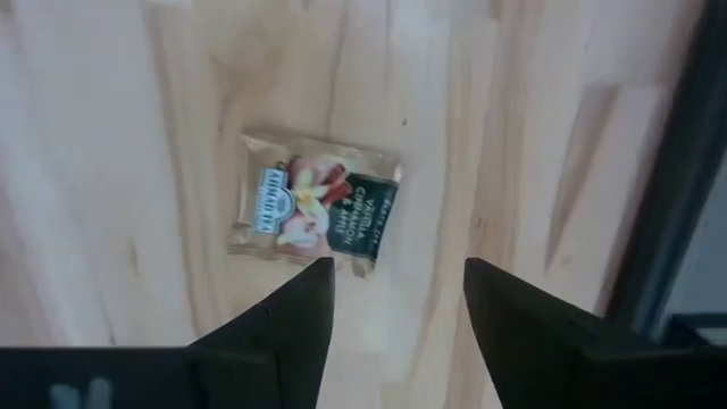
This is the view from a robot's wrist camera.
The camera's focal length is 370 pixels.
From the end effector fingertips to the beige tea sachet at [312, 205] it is 0.080 meters.
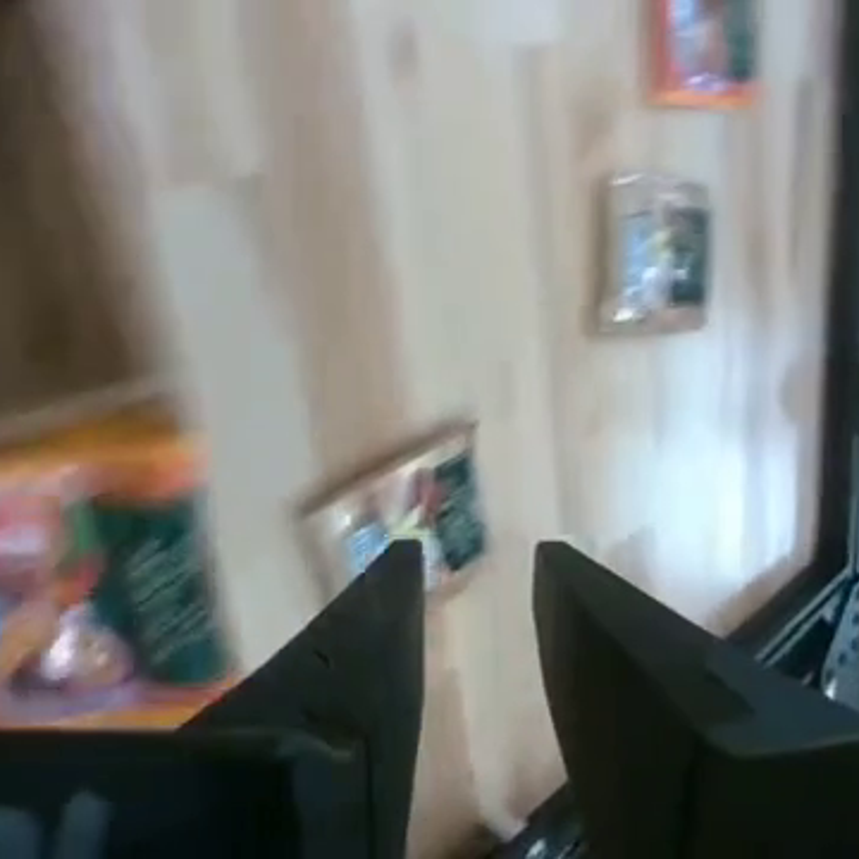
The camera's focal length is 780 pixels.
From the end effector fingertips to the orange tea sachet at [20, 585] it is 0.091 meters.
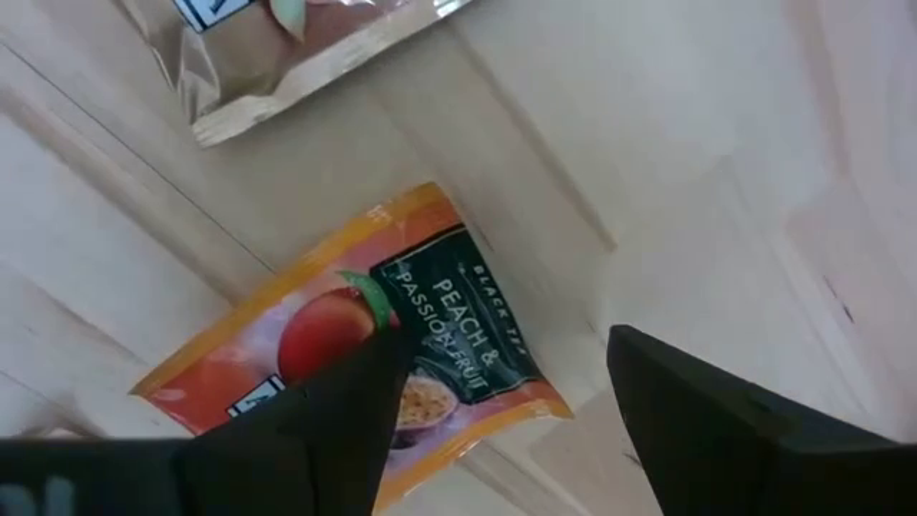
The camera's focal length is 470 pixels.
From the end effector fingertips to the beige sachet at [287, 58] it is 0.073 meters.
